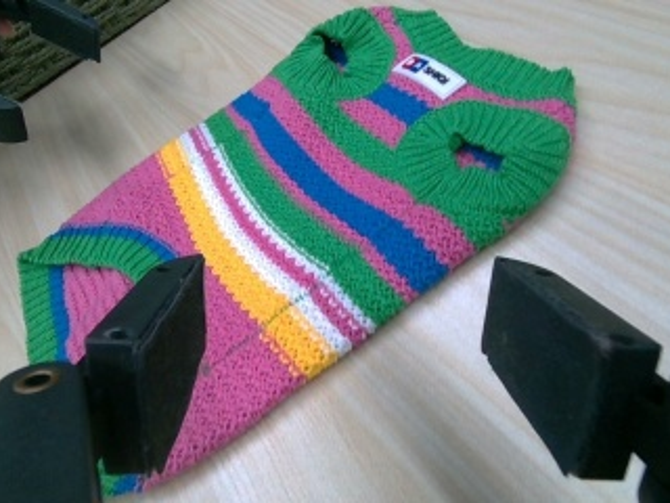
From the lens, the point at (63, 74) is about 35.1cm away.
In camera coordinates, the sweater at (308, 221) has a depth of 19.2cm.
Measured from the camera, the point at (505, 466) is 13.7cm away.
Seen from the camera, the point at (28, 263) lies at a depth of 22.8cm.
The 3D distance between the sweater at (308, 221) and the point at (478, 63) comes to 11.1cm.
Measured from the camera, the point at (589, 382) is 7.0cm away.
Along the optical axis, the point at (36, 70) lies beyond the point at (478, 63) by 12.0cm.
